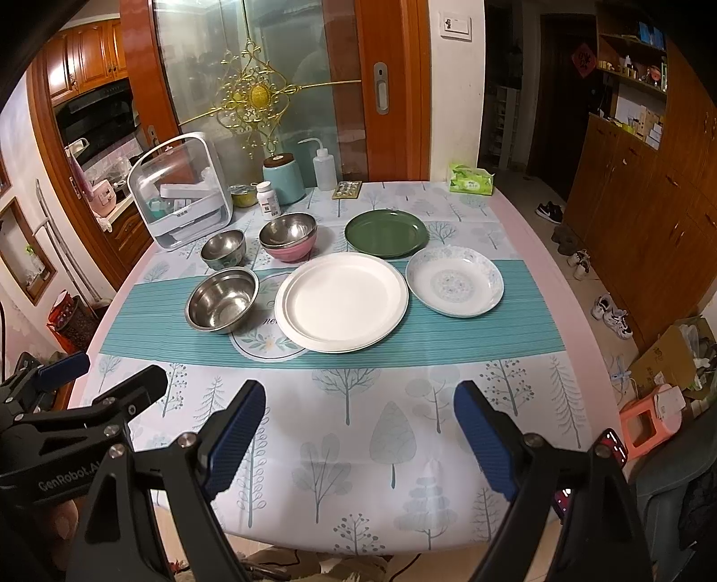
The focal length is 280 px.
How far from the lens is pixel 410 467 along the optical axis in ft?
0.955

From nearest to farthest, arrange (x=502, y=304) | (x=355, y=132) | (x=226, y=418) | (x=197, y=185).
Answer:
(x=226, y=418)
(x=502, y=304)
(x=197, y=185)
(x=355, y=132)

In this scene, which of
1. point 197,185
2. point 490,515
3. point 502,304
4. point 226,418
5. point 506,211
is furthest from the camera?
point 506,211

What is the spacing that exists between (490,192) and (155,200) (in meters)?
0.928

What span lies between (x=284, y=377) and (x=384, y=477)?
0.201 m

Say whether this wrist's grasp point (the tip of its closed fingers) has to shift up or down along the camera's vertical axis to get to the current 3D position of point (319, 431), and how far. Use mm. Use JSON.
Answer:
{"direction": "down", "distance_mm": 124}

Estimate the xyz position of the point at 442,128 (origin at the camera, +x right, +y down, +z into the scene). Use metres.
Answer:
(0.238, -0.518, 0.638)

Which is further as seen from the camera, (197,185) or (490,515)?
(197,185)

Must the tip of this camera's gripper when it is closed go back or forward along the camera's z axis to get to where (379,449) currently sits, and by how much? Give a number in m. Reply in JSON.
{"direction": "forward", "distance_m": 0.181}

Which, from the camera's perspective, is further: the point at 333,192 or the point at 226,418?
the point at 333,192

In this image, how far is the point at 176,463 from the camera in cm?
6.4

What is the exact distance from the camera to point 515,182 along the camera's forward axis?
2336 mm

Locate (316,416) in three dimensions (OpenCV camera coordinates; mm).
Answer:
(-58, 144, 344)

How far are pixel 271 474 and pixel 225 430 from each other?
0.277m

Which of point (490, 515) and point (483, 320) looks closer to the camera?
point (490, 515)

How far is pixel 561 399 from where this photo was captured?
31.5 cm

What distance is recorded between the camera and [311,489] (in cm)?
28.0

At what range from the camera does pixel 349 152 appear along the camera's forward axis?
0.746m

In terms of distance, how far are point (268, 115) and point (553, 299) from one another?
0.863 m

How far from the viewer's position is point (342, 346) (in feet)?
1.298

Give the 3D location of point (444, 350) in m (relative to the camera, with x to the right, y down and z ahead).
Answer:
(0.127, 0.063, 0.394)

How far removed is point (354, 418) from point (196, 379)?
0.879ft

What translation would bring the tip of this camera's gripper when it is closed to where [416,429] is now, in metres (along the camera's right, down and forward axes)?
(0.072, 0.118, 0.193)

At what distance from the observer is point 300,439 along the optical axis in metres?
0.324

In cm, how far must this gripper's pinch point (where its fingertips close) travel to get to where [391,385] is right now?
25.1

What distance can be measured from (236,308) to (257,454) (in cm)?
27.5

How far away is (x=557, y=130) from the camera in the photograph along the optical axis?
6.040 feet
